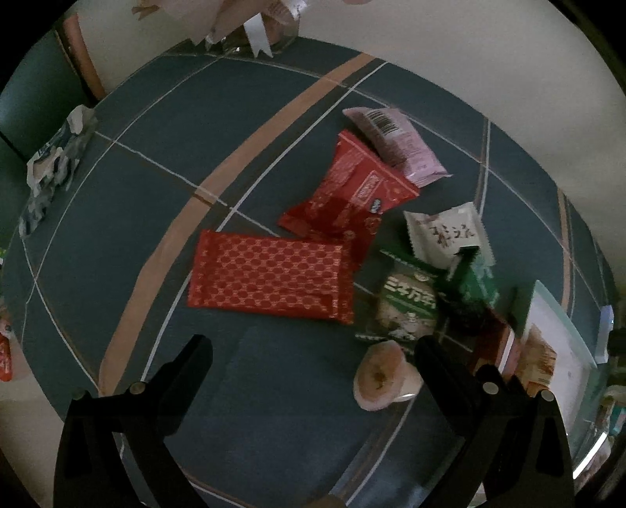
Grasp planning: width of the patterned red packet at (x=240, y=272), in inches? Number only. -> 2.1
